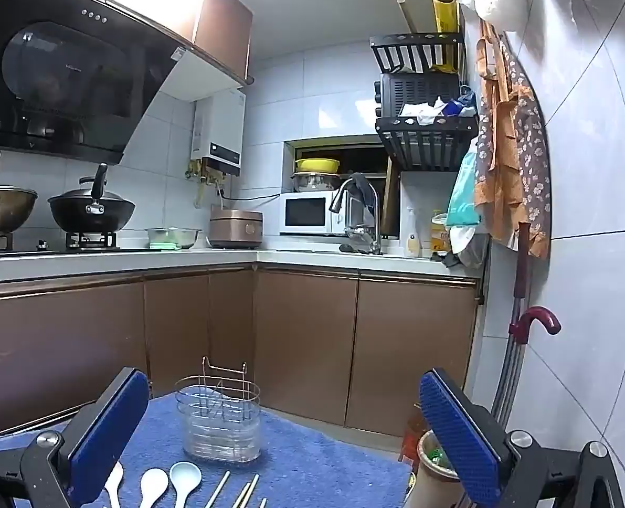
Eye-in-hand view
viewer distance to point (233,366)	48.7 in.
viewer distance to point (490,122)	30.5 in.
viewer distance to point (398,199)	66.8 in.
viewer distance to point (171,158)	62.0 in.
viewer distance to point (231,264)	47.8 in.
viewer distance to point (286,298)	51.9 in.
